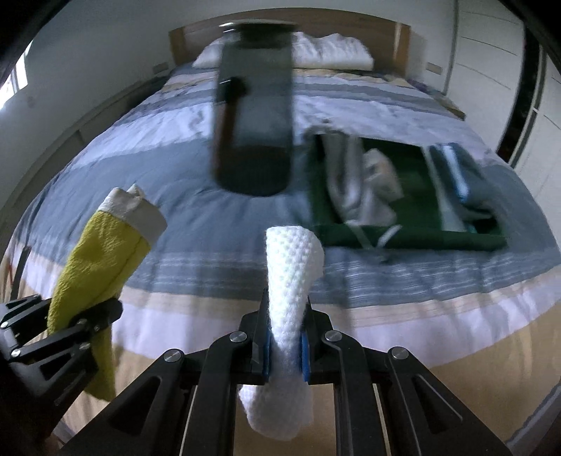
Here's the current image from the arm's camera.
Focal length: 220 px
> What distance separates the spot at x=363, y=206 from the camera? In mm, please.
259 mm
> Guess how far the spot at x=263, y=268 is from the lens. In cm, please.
23.1 cm
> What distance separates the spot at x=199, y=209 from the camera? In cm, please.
29.1 cm
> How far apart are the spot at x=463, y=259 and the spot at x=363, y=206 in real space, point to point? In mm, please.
170 mm
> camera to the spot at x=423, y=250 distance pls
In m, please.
0.240 m
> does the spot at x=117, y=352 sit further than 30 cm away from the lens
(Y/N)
N
